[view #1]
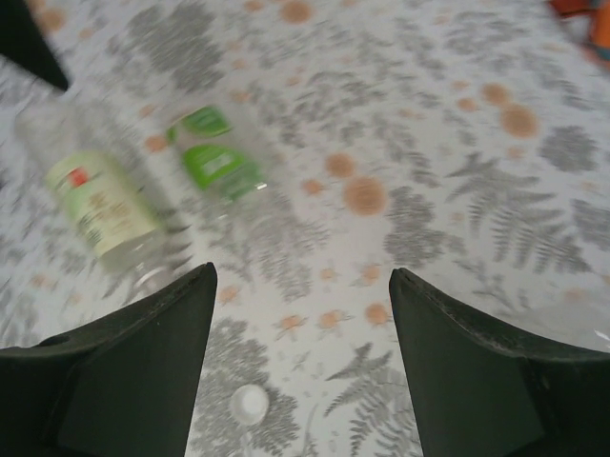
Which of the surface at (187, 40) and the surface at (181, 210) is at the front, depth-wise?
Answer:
the surface at (181, 210)
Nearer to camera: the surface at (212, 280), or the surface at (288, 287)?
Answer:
the surface at (212, 280)
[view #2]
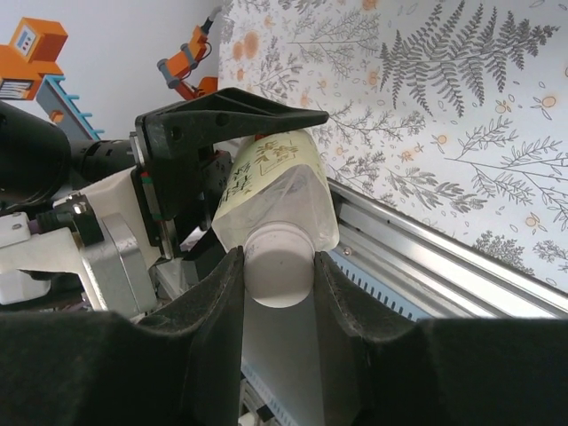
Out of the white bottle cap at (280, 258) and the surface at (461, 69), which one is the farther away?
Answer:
the surface at (461, 69)
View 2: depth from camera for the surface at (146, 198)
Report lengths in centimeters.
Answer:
19.8cm
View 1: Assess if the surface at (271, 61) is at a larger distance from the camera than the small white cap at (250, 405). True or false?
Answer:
true
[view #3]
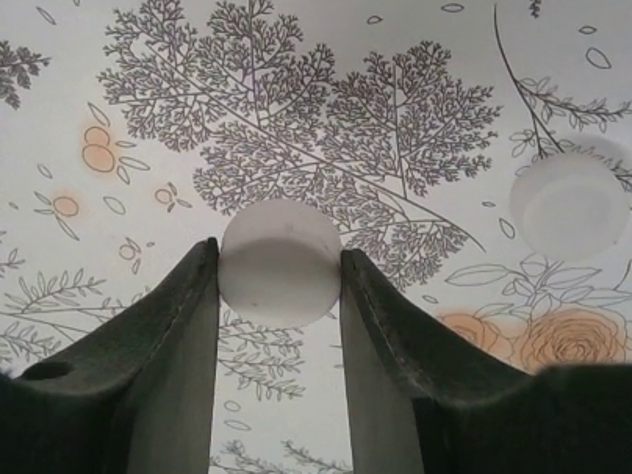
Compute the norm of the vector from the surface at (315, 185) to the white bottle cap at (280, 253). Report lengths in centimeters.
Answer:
6.6cm
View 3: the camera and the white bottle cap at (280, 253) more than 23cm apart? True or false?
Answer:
false
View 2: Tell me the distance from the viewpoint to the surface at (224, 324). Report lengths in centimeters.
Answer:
7.4cm
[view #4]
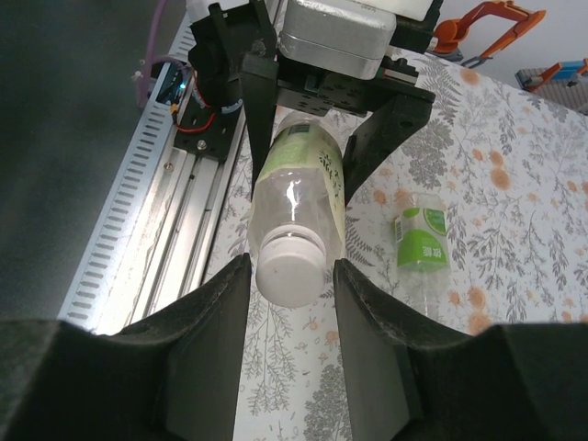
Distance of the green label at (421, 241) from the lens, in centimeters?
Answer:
45.5cm
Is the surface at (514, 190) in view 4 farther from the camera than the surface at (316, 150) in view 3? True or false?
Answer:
true
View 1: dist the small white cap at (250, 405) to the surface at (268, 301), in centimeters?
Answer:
8.8cm
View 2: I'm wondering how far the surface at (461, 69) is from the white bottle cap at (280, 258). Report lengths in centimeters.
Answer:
28.4cm
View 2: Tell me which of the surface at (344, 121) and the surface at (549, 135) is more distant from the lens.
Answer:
the surface at (344, 121)
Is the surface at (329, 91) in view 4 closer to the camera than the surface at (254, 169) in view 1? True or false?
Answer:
true
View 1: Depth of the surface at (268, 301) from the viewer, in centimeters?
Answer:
34.2cm
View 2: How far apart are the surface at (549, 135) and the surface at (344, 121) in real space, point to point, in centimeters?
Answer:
21.5cm
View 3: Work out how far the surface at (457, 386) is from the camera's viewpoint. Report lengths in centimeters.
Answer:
6.9cm
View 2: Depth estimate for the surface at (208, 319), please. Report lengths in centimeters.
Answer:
7.5cm
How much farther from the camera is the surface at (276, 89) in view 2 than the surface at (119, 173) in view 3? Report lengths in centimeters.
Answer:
32.5cm
